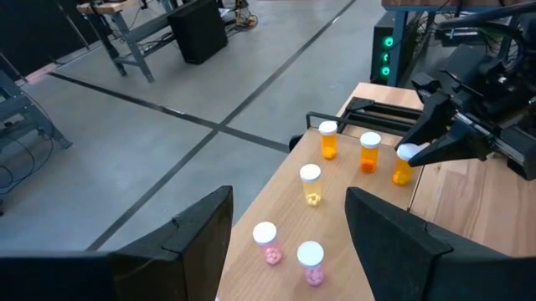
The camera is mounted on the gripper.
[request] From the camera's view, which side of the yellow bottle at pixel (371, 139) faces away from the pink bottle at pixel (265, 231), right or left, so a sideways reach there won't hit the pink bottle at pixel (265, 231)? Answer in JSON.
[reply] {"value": "right"}
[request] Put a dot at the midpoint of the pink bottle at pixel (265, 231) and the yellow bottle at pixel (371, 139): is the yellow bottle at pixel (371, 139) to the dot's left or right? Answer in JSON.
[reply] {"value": "right"}
